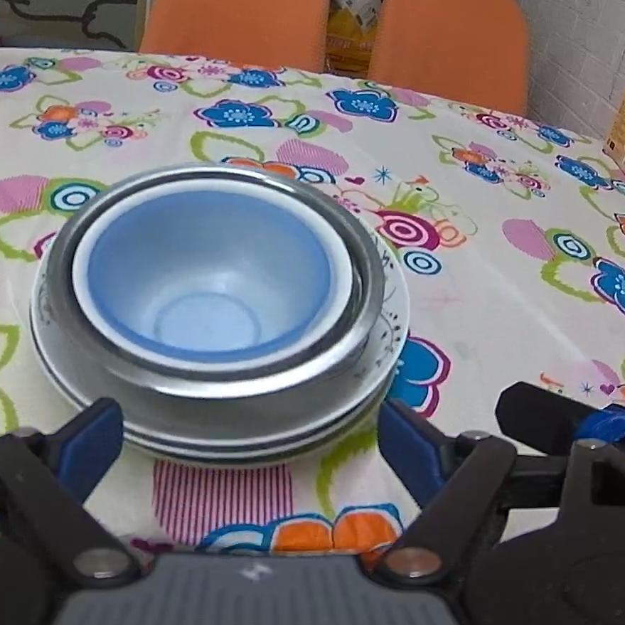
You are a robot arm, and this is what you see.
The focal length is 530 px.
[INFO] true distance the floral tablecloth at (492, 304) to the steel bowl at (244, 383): 22 centimeters
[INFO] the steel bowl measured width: 14 centimeters
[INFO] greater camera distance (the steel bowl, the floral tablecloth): The floral tablecloth
